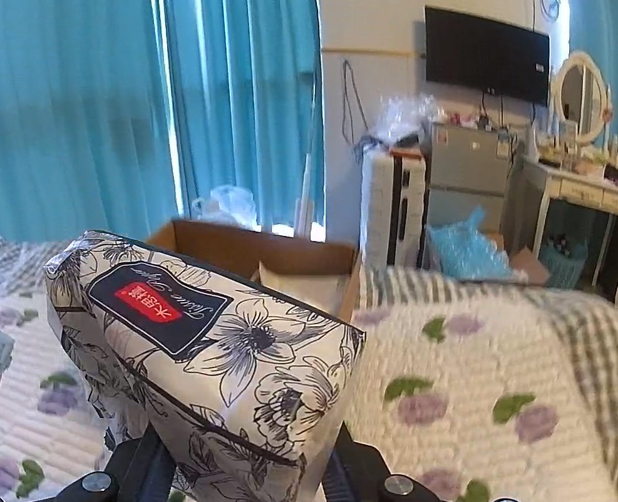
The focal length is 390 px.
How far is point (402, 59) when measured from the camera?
1.871 m

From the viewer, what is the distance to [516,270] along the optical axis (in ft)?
4.849

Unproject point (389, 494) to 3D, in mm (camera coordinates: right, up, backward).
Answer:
(19, -51, -70)

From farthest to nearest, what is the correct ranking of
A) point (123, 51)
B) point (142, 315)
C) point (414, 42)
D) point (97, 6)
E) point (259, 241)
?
point (414, 42) > point (123, 51) > point (97, 6) > point (259, 241) > point (142, 315)

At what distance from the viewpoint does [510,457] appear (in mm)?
272

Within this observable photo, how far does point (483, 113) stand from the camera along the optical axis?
186.8 cm

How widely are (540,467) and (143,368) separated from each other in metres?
0.332

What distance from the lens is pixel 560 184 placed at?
157.9 centimetres

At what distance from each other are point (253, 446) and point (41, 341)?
46.8cm

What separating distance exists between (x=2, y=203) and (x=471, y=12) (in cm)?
231.7

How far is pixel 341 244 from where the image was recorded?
1.306 feet

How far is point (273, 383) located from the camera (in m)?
0.084

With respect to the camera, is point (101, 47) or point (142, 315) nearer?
point (142, 315)

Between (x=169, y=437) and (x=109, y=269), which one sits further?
(x=109, y=269)

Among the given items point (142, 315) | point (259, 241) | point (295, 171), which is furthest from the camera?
point (295, 171)

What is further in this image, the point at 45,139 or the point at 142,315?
the point at 45,139

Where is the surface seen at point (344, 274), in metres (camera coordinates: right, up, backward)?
(0.037, -0.024, -0.401)

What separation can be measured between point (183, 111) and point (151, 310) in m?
2.329

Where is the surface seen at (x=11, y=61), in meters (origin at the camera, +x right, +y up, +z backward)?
(-1.000, 0.743, -0.956)

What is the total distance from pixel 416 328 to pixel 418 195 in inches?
55.41

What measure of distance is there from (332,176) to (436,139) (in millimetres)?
708

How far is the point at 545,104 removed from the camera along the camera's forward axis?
1774mm

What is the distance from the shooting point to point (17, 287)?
504mm
